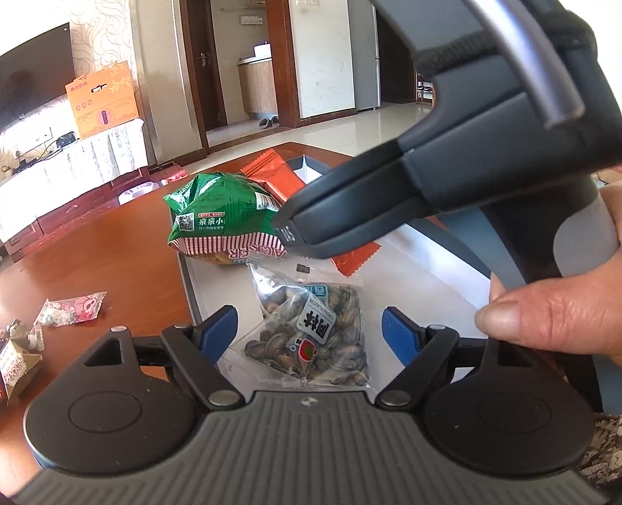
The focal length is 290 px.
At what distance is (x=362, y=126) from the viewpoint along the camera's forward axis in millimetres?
2659

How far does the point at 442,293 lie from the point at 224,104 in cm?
385.9

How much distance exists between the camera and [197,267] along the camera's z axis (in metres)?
0.253

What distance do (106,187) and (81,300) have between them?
67.00 inches

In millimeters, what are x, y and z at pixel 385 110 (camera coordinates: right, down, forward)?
(962, -1733, 3418)

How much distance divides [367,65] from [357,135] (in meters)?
1.465

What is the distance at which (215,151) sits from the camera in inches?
92.87

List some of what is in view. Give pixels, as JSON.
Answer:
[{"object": "orange packet", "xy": [272, 171]}]

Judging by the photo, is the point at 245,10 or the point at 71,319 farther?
the point at 245,10

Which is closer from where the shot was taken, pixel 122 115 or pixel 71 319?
pixel 71 319

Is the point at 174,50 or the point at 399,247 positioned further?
the point at 174,50

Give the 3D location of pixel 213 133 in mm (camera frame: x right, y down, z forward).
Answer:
(-1109, -1251, 2991)

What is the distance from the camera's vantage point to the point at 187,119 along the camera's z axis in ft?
6.637

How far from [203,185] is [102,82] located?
5.612 ft

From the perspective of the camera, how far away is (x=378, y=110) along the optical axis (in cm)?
342.9

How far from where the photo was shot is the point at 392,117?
3.007m

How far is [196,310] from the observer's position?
208 millimetres

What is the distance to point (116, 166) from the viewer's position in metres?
1.455
